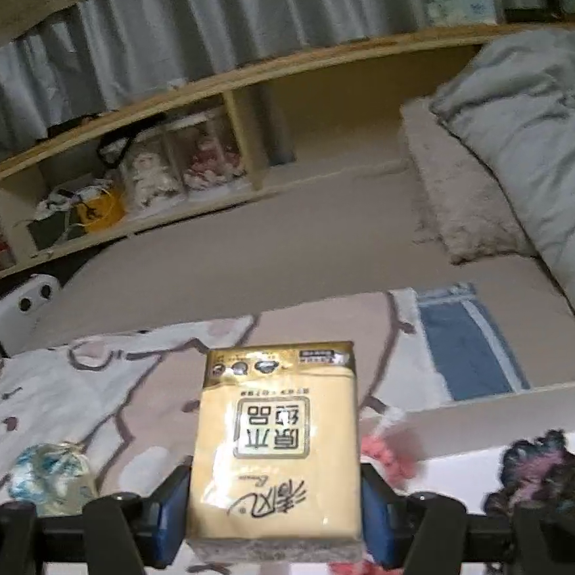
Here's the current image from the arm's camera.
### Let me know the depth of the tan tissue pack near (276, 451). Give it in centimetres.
approx. 13.5 cm

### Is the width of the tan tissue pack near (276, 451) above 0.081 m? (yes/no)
no

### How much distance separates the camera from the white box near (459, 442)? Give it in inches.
approx. 14.6 in

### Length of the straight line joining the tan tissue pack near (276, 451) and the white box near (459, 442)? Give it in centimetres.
approx. 28.0 cm

